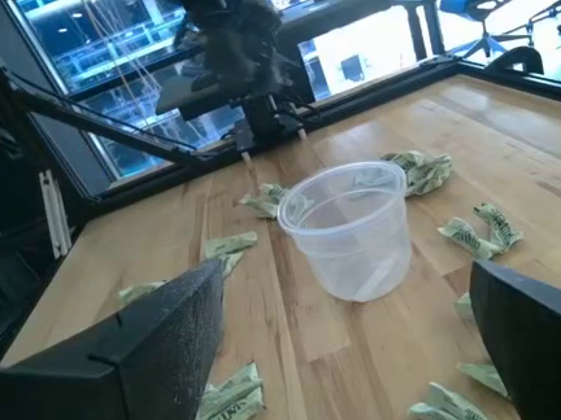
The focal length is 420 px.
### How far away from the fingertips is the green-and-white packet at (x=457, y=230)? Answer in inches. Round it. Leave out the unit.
11

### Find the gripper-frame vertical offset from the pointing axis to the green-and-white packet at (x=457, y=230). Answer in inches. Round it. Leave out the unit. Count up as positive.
-4

